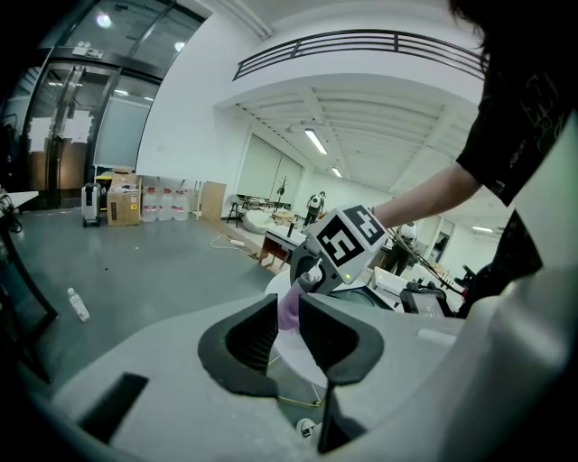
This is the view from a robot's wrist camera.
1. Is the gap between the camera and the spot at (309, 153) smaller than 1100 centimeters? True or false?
True.
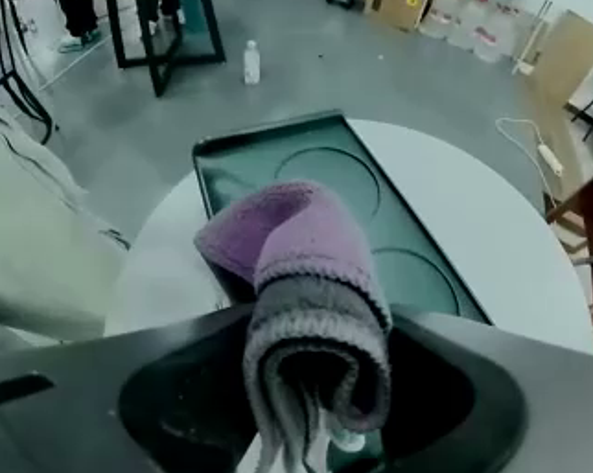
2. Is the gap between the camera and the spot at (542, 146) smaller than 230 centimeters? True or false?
True.
